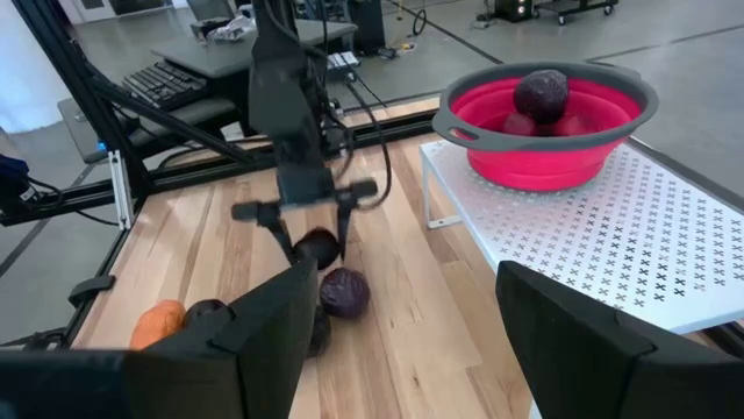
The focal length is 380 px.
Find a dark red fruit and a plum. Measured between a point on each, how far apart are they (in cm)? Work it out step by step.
Dark red fruit: pixel (344, 289), depth ≈ 44.2 cm
Plum: pixel (541, 92), depth ≈ 40.8 cm
Difference across the image ≈ 30.9 cm
Depth difference = 44.2 − 40.8 = 3.4 cm
Total distance = √(difference across the image² + depth difference²) = √(30.9² + 3.4²) = 31.1 cm
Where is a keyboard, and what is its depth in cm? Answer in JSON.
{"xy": [164, 85], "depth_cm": 105.3}
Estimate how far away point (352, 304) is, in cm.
44.0
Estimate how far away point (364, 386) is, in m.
0.394
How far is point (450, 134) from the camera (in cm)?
35.0
